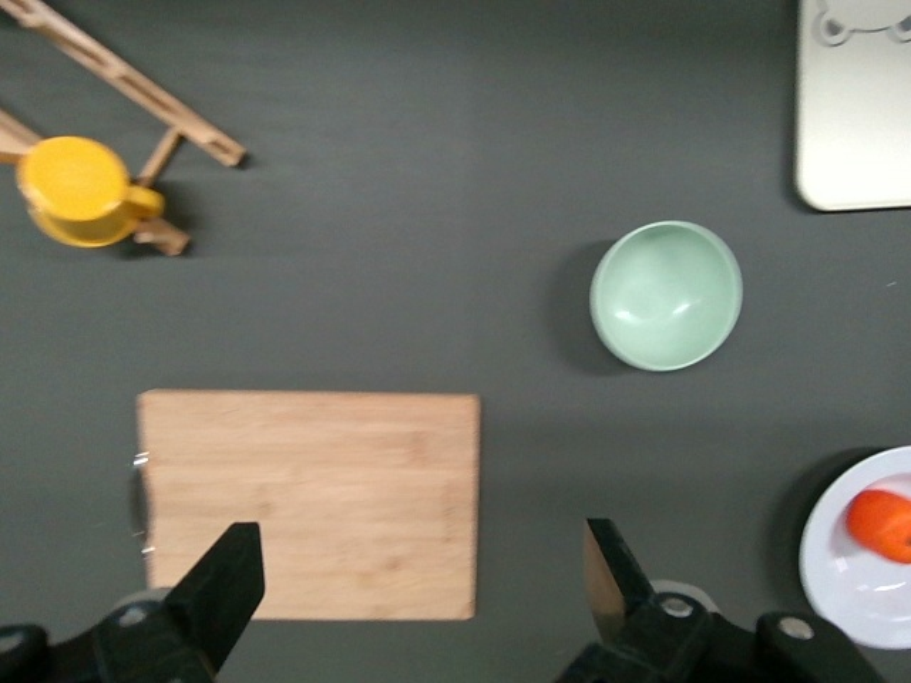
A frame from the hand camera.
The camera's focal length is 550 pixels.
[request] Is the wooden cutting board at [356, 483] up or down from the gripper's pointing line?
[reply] Go down.
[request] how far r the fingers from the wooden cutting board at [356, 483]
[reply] That's about 412mm.
